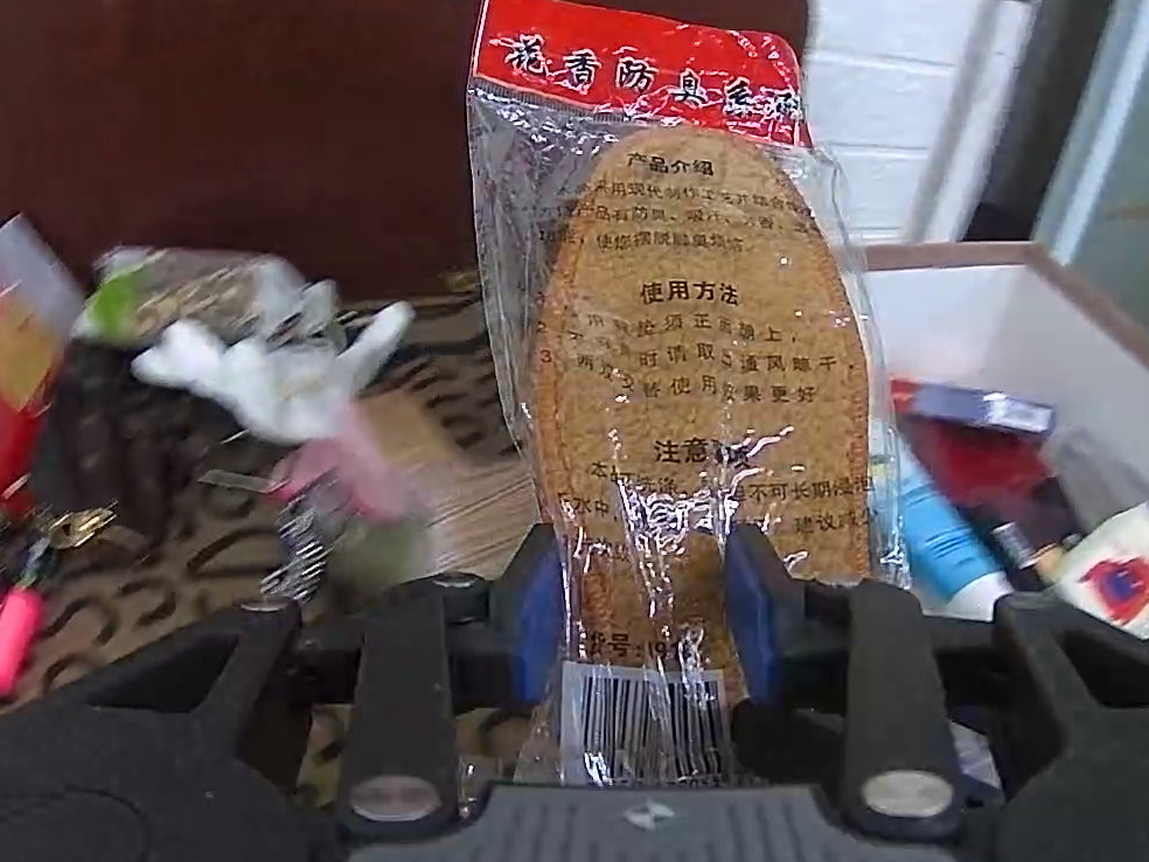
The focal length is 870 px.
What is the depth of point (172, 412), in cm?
35.6
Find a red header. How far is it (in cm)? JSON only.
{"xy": [639, 65], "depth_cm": 20.9}
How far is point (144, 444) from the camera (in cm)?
34.3
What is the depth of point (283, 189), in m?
0.442
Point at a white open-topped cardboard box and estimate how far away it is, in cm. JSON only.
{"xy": [1118, 339], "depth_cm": 43.8}
